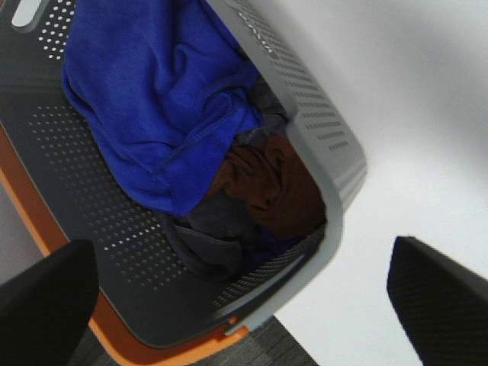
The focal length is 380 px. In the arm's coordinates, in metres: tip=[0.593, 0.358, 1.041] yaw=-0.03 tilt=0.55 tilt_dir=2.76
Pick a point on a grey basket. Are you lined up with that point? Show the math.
Grey basket: at (328, 146)
Spot straight below the gripper: (337, 192)
Gap right in the picture ~ -0.027 m
Gap up in the picture ~ 0.018 m
Picture right, in the arm's axes = (cos(yaw), sin(yaw)) = (cos(-0.03), sin(-0.03)) = (1.000, -0.030)
Picture up, in the arm's axes = (-sin(yaw), cos(yaw)) = (0.030, 1.000)
Move = gap right * picture right + gap up * picture up = -0.027 * (1.000, -0.030) + 0.018 * (0.030, 1.000) = (-0.026, 0.019) m
New position = tip + move = (0.593, 0.358) + (-0.026, 0.019) = (0.567, 0.377) m
Distance to move = sqrt((-0.026)**2 + 0.019**2) = 0.032 m
Lined up (within 0.02 m)? 0.032 >= 0.02, so no
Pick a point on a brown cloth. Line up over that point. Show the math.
Brown cloth: at (268, 179)
Spot straight below the gripper: (337, 192)
Gap right in the picture ~ -0.110 m
Gap up in the picture ~ -0.032 m (as if seen from straight overhead; perspective puts the point's pixel above the landing spot)
Picture right, in the arm's axes = (cos(yaw), sin(yaw)) = (cos(-0.03), sin(-0.03)) = (1.000, -0.030)
Picture up, in the arm's axes = (-sin(yaw), cos(yaw)) = (0.030, 1.000)
Move = gap right * picture right + gap up * picture up = -0.110 * (1.000, -0.030) + (-0.032) * (0.030, 1.000) = (-0.111, -0.029) m
New position = tip + move = (0.593, 0.358) + (-0.111, -0.029) = (0.482, 0.329) m
Distance to move = sqrt((-0.111)**2 + (-0.029)**2) = 0.115 m
Lined up before moving (within 0.02 m)? 0.115 >= 0.02, so no
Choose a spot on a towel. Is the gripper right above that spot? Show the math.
Towel: at (152, 107)
Spot straight below the gripper: (337, 192)
Gap right in the picture ~ -0.237 m
Gap up in the picture ~ 0.041 m
Picture right, in the arm's axes = (cos(yaw), sin(yaw)) = (cos(-0.03), sin(-0.03)) = (1.000, -0.030)
Picture up, in the arm's axes = (-sin(yaw), cos(yaw)) = (0.030, 1.000)
Move = gap right * picture right + gap up * picture up = -0.237 * (1.000, -0.030) + 0.041 * (0.030, 1.000) = (-0.236, 0.048) m
New position = tip + move = (0.593, 0.358) + (-0.236, 0.048) = (0.357, 0.406) m
Distance to move = sqrt((-0.236)**2 + 0.048**2) = 0.241 m
Lined up (within 0.02 m)? 0.241 >= 0.02, so no
